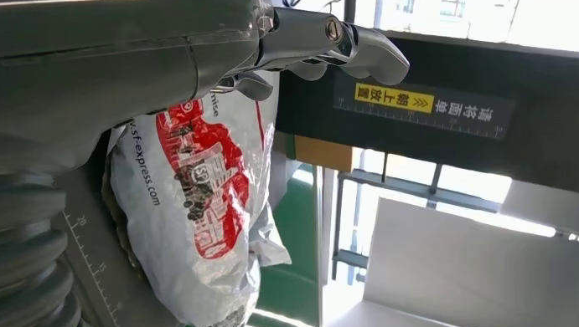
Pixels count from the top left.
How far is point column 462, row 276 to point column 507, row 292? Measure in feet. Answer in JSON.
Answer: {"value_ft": 0.9}
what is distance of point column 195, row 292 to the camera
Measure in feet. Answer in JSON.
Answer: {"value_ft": 0.8}
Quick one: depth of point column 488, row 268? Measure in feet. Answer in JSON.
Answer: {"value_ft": 6.3}
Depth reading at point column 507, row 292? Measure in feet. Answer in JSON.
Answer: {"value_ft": 6.4}
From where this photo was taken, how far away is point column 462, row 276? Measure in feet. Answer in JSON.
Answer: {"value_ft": 6.5}
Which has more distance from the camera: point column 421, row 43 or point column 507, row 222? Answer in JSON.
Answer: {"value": "point column 507, row 222"}
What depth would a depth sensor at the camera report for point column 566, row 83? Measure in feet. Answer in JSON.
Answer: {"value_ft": 0.9}
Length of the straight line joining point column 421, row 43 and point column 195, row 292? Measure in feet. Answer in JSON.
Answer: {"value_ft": 0.9}
